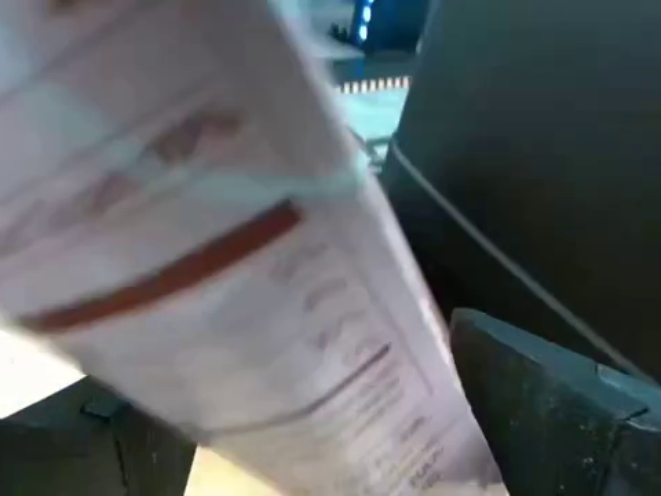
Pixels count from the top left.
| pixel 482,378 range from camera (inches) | 3.7 |
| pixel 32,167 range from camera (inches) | 1.6 |
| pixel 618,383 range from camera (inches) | 2.8 |
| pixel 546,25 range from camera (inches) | 8.3 |
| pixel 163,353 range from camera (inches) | 2.3 |
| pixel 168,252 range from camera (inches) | 2.0 |
